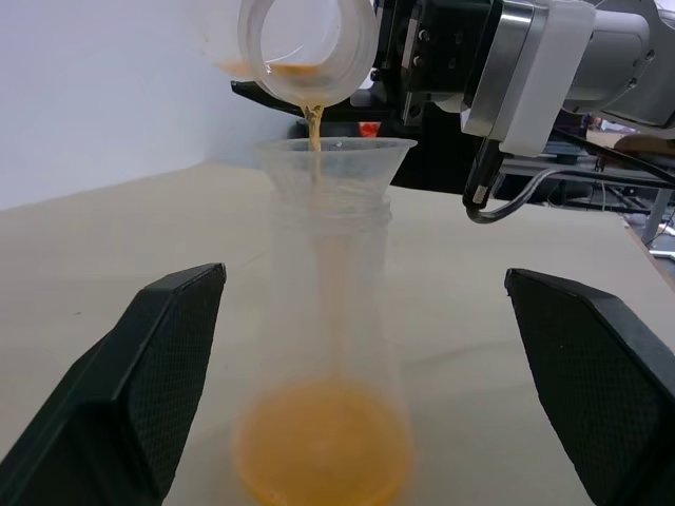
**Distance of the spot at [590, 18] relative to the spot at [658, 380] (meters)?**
about 0.137 m

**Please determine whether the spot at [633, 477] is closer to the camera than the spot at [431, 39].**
yep

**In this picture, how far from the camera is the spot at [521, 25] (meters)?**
about 0.145 m

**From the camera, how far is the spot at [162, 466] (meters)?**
about 0.067 m

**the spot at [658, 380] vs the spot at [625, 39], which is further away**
the spot at [625, 39]

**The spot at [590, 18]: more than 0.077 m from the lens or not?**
yep

